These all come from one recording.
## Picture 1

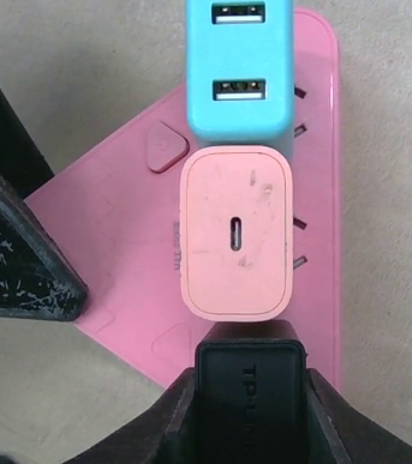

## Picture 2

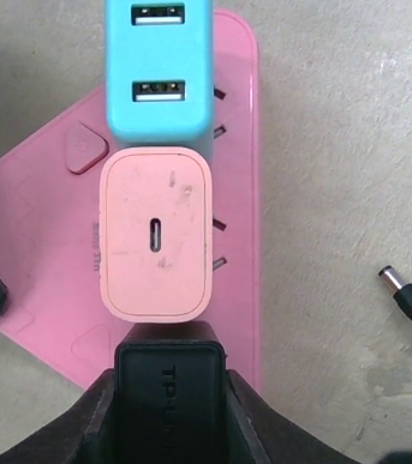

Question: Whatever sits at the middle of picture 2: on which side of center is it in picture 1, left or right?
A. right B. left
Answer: A.

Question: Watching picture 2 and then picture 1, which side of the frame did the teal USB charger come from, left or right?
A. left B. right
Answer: A.

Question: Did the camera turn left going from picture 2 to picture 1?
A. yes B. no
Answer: A.

